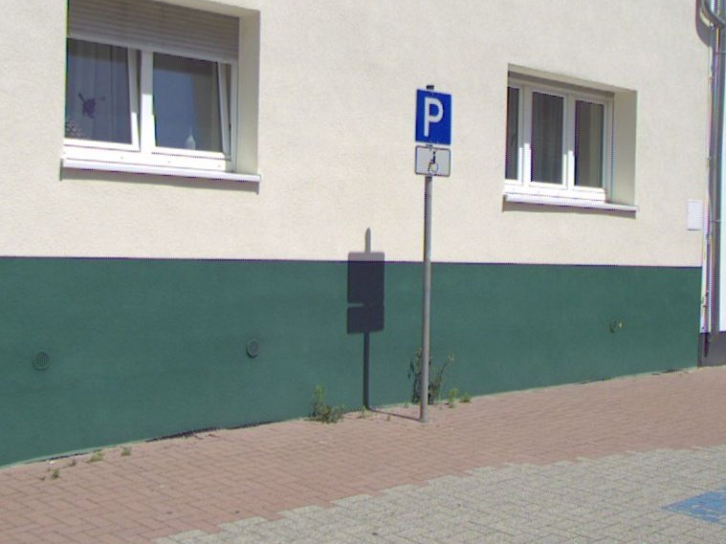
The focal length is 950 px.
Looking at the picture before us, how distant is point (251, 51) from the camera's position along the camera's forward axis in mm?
7346

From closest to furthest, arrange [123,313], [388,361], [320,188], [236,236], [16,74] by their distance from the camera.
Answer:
1. [16,74]
2. [123,313]
3. [236,236]
4. [320,188]
5. [388,361]

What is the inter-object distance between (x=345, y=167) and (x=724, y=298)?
6.25m

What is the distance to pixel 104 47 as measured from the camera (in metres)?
7.19

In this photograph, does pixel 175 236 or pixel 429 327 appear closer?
pixel 175 236

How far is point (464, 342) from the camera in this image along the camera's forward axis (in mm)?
8853

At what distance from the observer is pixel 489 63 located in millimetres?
8972

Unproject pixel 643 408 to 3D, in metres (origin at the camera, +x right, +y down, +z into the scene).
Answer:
(2.46, 1.16, 8.67)

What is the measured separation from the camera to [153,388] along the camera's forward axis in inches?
262

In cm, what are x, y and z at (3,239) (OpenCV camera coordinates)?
(-230, -20, 590)

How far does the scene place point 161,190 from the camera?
6.69 meters

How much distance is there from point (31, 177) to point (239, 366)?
209 cm

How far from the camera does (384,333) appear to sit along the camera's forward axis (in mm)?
8174

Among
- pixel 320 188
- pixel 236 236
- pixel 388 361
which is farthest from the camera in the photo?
pixel 388 361

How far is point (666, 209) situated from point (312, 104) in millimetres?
5237

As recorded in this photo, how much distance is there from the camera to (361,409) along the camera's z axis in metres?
7.85

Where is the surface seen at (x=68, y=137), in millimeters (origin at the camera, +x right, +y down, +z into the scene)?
(-2269, -998, 7120)

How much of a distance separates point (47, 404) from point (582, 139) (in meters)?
7.19

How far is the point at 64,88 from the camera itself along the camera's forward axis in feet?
23.0

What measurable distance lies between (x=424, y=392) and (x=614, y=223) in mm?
3261

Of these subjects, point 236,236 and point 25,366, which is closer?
point 25,366

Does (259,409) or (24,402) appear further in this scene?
(259,409)

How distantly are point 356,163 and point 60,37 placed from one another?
2552 millimetres
